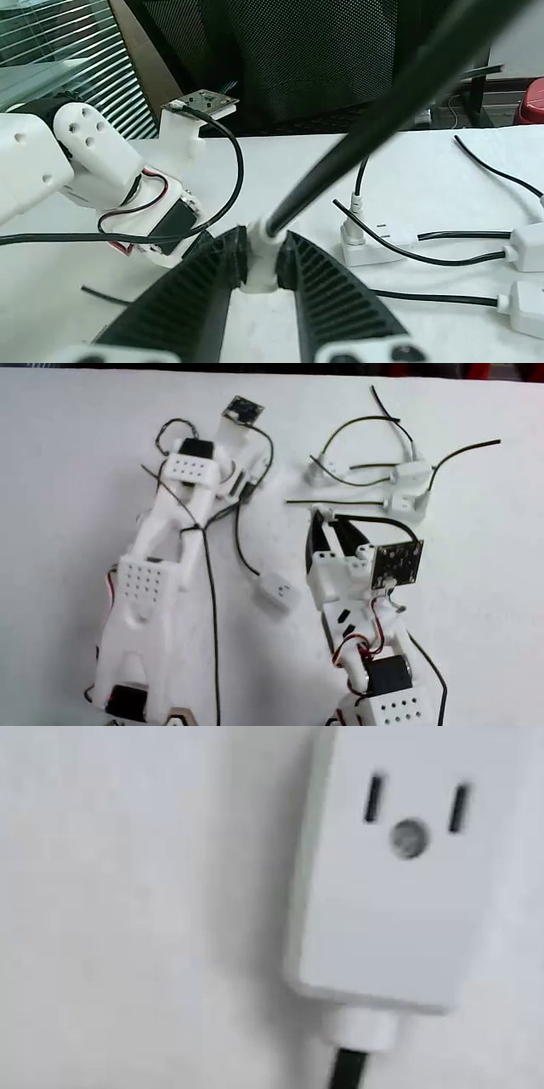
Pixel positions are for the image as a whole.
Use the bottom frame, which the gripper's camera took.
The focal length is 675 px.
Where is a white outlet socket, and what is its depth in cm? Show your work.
Position in the image: (411, 840)
Edge pixels: (304, 818), (502, 849)
Apparent span = sqrt((502 - 304)**2 + (849 - 818)**2) = 200 px
True span ~ 3.2 cm
Depth = focal length * true span / apparent span = 675 * 3.2 / 200 = 10.8 cm
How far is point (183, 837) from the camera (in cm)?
13.3
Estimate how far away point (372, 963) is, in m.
0.117
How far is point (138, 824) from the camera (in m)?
0.134
